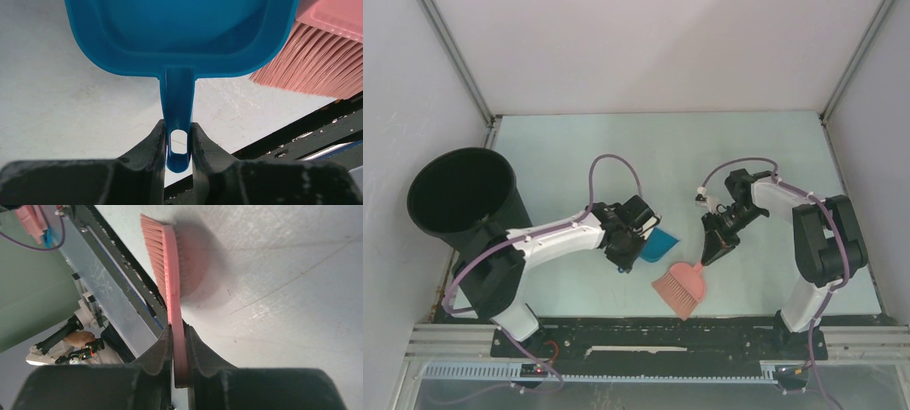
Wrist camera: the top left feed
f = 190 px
Input: Compared with point x=248, y=120, is point x=319, y=9 farther from the camera? (Y/N)
Output: N.
Input: Tell me how far into the scene point x=156, y=38 sits, measured from the camera. (in inches)
Output: 5.1 inches.
Input: Distance from camera: which is greater, the blue plastic dustpan at x=180, y=36 or point x=251, y=154?
Output: Point x=251, y=154.
Input: Guess how far point x=141, y=89 is from the lens. (in inches)
Output: 6.7 inches.
Input: Estimate the real-world distance between the blue plastic dustpan at x=180, y=36 and point x=89, y=67. (in inches)
Output: 3.1 inches.
Input: I'd like the distance from the camera to point x=300, y=30. (in inches)
Output: 5.6 inches.
Input: Could you check if point x=89, y=67 is closer to the camera than 3 inches? (Y/N)
Output: N.
